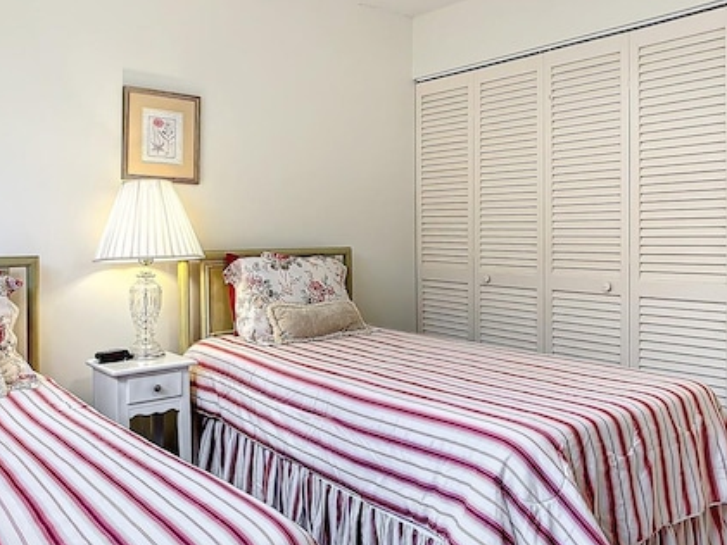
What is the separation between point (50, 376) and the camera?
9.46 feet

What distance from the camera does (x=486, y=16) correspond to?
3.74 metres

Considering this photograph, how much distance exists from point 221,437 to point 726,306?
2085 mm

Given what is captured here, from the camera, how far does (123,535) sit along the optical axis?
1223 mm

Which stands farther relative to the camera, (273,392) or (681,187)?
(681,187)

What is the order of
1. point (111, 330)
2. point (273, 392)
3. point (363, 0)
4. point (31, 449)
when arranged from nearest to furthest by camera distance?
point (31, 449)
point (273, 392)
point (111, 330)
point (363, 0)

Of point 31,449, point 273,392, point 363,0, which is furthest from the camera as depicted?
point 363,0

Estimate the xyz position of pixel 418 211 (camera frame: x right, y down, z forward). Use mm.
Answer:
(324, -369, 4211)

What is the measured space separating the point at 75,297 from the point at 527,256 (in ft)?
7.20

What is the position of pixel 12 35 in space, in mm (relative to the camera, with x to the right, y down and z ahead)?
(-1411, -953, 2689)

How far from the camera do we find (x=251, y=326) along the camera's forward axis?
3.07 meters

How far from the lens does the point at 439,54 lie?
4.01 meters

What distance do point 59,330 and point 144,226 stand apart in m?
0.58

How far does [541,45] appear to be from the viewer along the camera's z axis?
3513 millimetres

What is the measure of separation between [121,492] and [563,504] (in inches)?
41.1

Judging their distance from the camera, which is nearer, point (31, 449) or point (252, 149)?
point (31, 449)

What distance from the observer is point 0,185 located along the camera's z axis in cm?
269

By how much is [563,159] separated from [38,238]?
2.44 m

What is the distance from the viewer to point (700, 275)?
9.94ft

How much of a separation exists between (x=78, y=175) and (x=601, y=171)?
2358mm

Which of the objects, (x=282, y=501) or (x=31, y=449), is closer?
(x=31, y=449)

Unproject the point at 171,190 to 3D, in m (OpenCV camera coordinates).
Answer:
(-0.82, -0.35, 2.93)

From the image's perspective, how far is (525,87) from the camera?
11.9 feet
